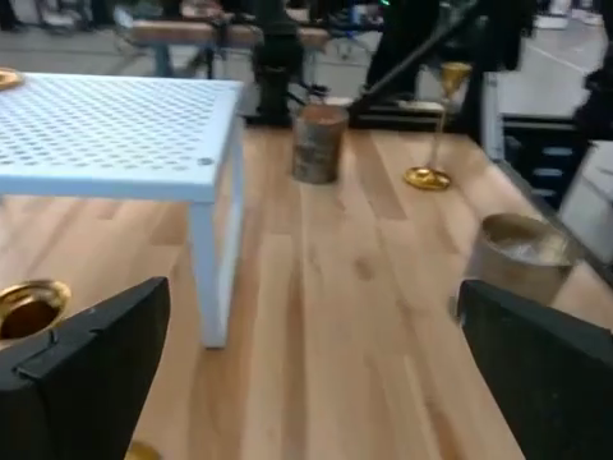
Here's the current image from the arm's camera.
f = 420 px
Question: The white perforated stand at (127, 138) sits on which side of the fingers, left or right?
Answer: left

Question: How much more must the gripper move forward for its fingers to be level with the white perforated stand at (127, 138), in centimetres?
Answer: 20.5 centimetres

